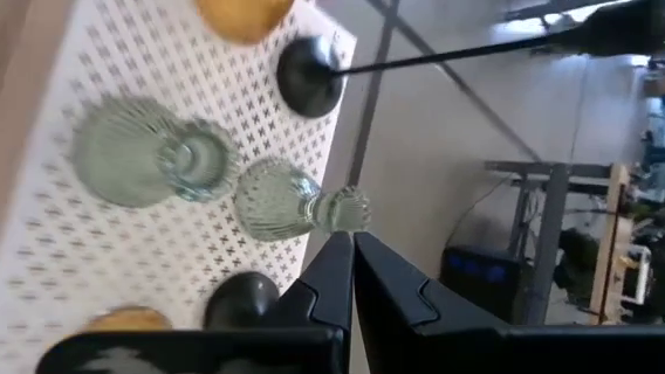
Tell me the distance between the camera and point (x=438, y=231). Measure in feet. A rough figure will do.

~8 feet

Looking at this photo, what's the depth of point (x=514, y=203) in feet? A rough figure will do.

~11 feet

Report the depth value at point (x=437, y=160). Measure in feet. A rough figure will do.

~8 feet

Is point (x=525, y=251) out past 7 feet from the camera? Write 1 for yes and 0 for no.

1

Does point (x=375, y=101) sit beyond the 10 feet mark from the camera? Write 1 for yes and 0 for no.

0

Point (x=241, y=160) — depth in feet? A rough figure will do.

~1 foot

